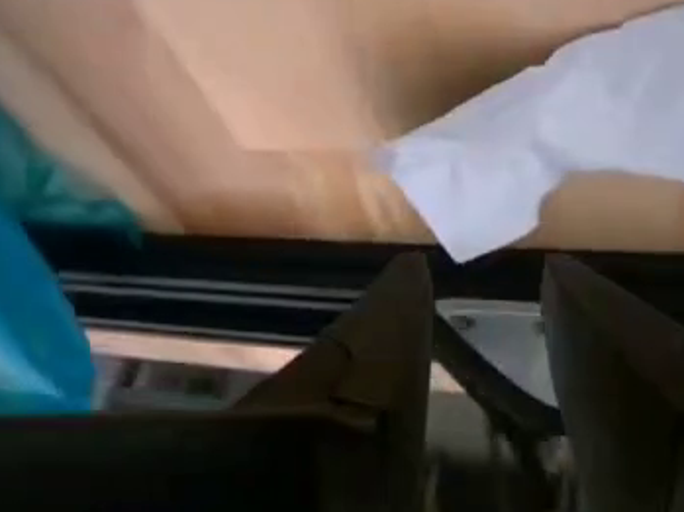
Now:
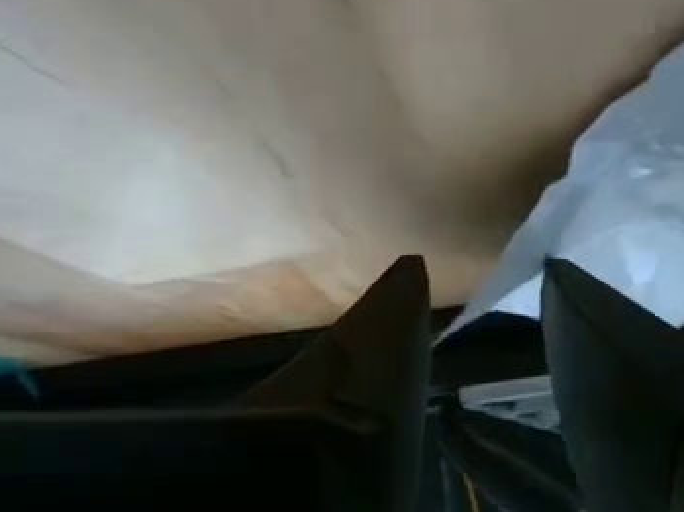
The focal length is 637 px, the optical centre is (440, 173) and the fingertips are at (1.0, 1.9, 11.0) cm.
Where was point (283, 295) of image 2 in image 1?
[332, 193]
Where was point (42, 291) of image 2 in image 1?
[189, 140]
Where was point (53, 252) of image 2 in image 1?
[217, 100]
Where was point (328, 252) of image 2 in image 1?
[370, 155]
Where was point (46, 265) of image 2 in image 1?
[204, 114]
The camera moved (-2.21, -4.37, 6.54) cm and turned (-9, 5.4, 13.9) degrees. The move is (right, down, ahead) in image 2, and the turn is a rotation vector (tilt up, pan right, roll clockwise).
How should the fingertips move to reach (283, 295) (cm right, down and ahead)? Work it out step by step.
Match in image 1: (332, 193)
Lens distortion: small
Corrected for the turn = (332, 193) rotated by (9, -5.4, -13.9) degrees = (265, 126)
Parallax in y = 126 - 295 = -169 px
Pixels from centre = 126 - 173 = -47 px
Depth = (focal length × move down - pixels from centre × move ahead) / parallax = (637 × (-4.37) - (-47) × 6.54) / (-169) = (-2783.69 - (-307.38)) / (-169) = -2476.31 / (-169) = 14.7 cm
Right of the camera = (x - centre x) × depth / focal length = (283 - 440) × 14.7 / 637 = -3.6 cm
Down from the camera = (y - centre y) × depth / focal length = (295 - 173) × 14.7 / 637 = 2.8 cm
Offset = (right, down, depth) - fingertips = (-3.6, 2.8, 14.7) - (1.0, 1.9, 11.0) = (-4.6, 0.9, 3.7) cm
Between the fingers? no
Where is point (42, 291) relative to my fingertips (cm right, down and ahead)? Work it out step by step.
Match in image 1: (189, 140)
Lens distortion: small
Corrected for the turn = (189, 140) rotated by (9, -5.4, -13.9) degrees = (100, 108)
Parallax in y = 108 - 291 = -183 px
Pixels from centre = 108 - 173 = -65 px
Depth = (focal length × move down - pixels from centre × move ahead) / parallax = (637 × (-4.37) - (-65) × 6.54) / (-183) = (-2783.69 - (-425.1)) / (-183) = -2358.59 / (-183) = 12.9 cm
Right of the camera = (x - centre x) × depth / focal length = (42 - 440) × 12.9 / 637 = -8.1 cm
Down from the camera = (y - centre y) × depth / focal length = (291 - 173) × 12.9 / 637 = 2.4 cm
Offset = (right, down, depth) - fingertips = (-8.1, 2.4, 12.9) - (1.0, 1.9, 11.0) = (-9.1, 0.5, 1.9) cm
Between the fingers? no
